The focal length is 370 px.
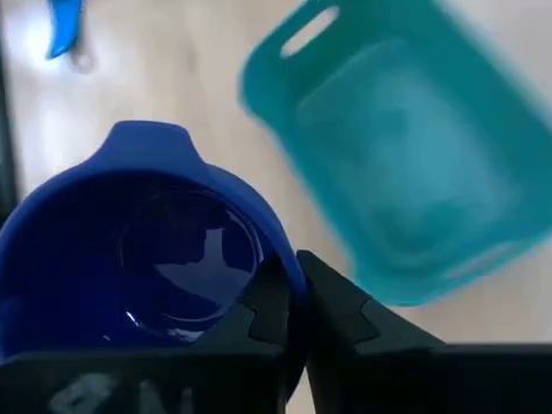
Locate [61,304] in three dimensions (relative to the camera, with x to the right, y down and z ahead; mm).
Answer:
(-62, 28, 104)

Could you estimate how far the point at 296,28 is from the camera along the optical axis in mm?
198

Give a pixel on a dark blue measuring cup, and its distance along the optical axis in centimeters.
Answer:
[135,253], 12.2 centimeters

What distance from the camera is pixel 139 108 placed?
1.024ft

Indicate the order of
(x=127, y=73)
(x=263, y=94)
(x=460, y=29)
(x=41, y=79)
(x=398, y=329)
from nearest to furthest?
(x=398, y=329) < (x=460, y=29) < (x=263, y=94) < (x=127, y=73) < (x=41, y=79)

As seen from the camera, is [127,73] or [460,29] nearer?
[460,29]

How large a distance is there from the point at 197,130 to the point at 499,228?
21.1cm

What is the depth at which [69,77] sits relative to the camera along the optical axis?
35.4 cm

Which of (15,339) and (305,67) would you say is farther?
(305,67)

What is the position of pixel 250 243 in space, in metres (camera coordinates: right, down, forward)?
(-0.009, 0.012, 0.121)

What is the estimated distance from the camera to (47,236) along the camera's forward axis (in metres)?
0.099

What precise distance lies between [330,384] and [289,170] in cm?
18.6

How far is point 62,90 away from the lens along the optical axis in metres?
0.356

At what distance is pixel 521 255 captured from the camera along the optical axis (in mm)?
196

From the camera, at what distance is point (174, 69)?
0.300 meters

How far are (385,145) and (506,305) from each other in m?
0.108

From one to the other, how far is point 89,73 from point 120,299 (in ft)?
0.986

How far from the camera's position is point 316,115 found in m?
0.244
